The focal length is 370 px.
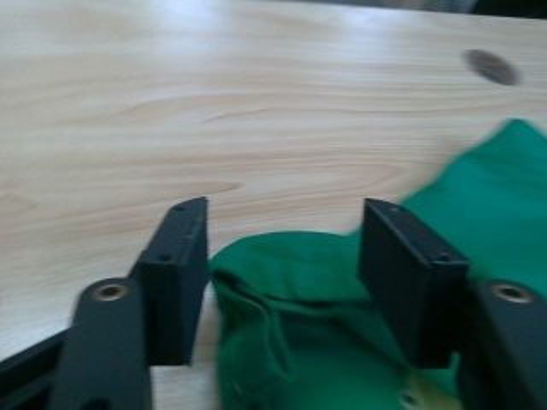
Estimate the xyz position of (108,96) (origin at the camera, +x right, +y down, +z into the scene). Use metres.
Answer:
(-0.093, -0.061, 0.204)

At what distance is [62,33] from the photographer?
227 mm

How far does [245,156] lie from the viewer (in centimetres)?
20.1

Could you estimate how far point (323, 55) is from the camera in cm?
27.8

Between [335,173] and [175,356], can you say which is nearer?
[175,356]

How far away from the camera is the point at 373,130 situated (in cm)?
23.9

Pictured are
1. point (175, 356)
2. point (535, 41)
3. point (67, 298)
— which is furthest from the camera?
point (535, 41)

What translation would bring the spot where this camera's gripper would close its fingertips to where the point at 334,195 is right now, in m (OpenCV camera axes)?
(0.029, -0.013, 0.086)

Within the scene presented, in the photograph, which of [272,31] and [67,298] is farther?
[272,31]

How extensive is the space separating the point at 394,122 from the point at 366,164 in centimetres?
5.0

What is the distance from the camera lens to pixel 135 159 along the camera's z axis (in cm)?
18.3

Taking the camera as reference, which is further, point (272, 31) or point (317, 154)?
point (272, 31)

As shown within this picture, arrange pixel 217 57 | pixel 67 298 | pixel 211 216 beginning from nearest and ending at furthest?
pixel 67 298, pixel 211 216, pixel 217 57

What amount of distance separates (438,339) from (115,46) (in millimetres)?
242

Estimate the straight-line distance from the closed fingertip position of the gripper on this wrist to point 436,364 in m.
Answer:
0.05

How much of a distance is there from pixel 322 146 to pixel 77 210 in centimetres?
13.5

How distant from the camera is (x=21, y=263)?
14.1 cm

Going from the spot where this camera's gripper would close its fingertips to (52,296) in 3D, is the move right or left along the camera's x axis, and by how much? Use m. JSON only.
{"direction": "left", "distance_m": 0.088}

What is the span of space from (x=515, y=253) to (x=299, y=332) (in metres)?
0.11

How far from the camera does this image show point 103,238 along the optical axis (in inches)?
6.11

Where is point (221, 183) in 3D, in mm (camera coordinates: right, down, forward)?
(-27, -11, 187)

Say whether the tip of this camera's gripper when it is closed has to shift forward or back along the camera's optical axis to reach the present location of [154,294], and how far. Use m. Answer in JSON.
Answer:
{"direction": "back", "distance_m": 0.044}

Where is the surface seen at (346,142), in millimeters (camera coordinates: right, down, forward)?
(43, -38, 227)

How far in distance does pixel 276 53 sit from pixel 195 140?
0.11 metres

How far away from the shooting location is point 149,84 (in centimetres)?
21.8

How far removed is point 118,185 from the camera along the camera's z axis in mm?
172

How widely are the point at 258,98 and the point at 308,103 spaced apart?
0.03 m
